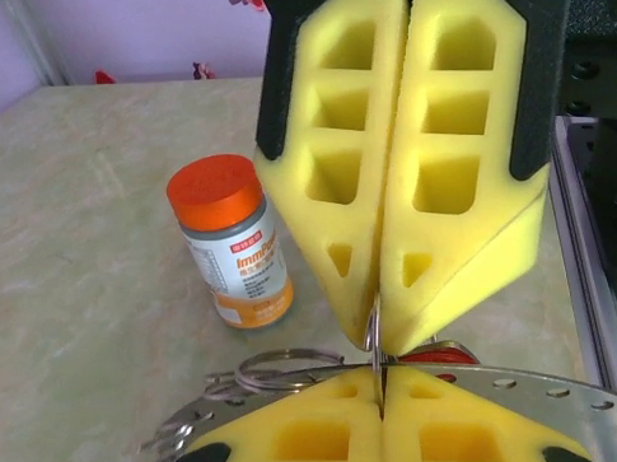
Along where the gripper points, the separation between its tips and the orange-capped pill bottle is 168 mm.
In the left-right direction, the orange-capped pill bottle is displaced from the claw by 87 mm left.
